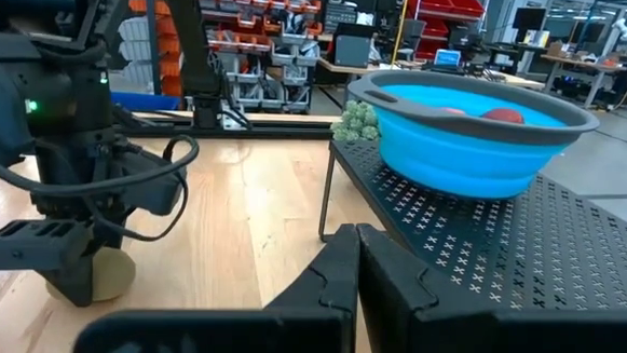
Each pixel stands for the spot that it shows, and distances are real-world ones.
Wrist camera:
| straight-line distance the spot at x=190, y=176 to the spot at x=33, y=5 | 35.6 cm. |
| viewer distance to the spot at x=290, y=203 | 53.4 cm. |
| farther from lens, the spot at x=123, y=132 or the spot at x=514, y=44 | The spot at x=514, y=44. |
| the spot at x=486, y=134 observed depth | 23.7 cm. |
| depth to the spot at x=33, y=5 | 23.9 cm. |
